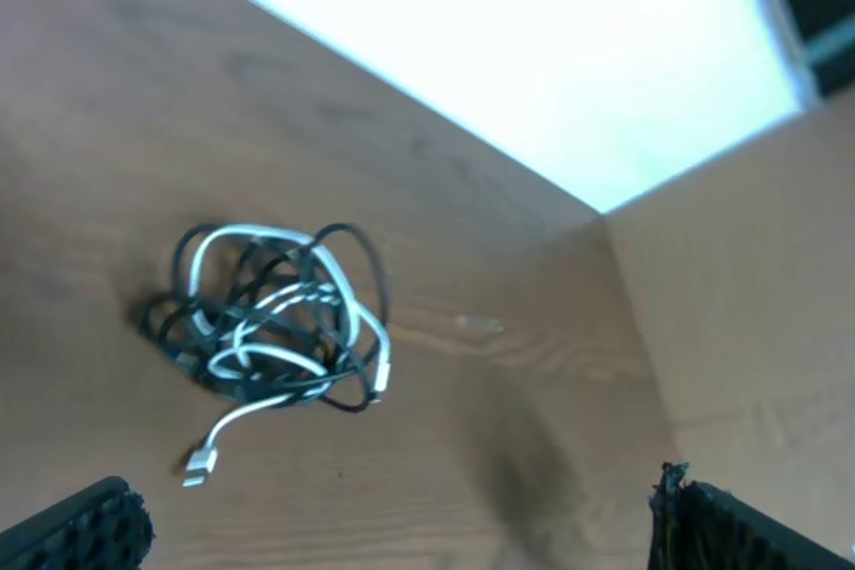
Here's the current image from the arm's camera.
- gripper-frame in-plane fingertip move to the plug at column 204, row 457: 0.125 m left and 0.155 m down
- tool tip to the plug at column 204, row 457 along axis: 0.196 m
